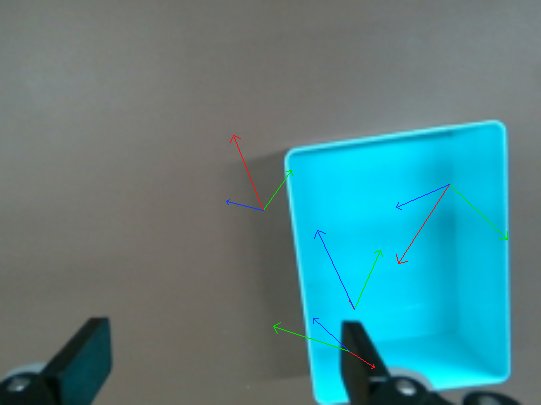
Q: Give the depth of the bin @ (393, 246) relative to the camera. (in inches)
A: 21.5
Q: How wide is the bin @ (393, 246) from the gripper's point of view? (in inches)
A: 10.2
